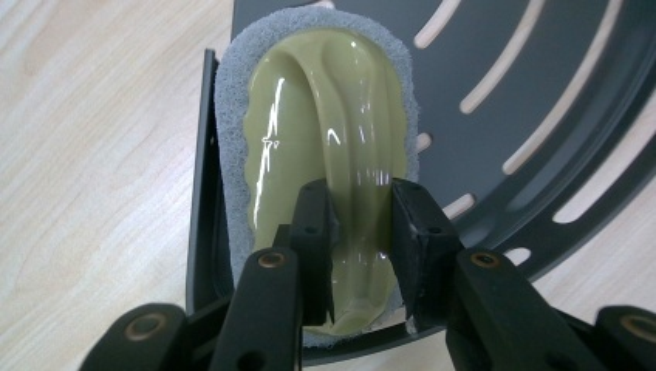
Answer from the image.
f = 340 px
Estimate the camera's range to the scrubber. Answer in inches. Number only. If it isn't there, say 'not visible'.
3.7

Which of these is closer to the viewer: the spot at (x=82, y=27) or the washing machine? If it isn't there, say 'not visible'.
not visible

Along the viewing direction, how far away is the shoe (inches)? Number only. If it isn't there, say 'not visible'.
not visible

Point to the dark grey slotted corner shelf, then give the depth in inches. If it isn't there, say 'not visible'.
(x=542, y=93), 6.9 inches

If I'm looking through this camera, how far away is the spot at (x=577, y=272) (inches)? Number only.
7.5

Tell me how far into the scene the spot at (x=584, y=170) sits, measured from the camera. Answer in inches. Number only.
7.0

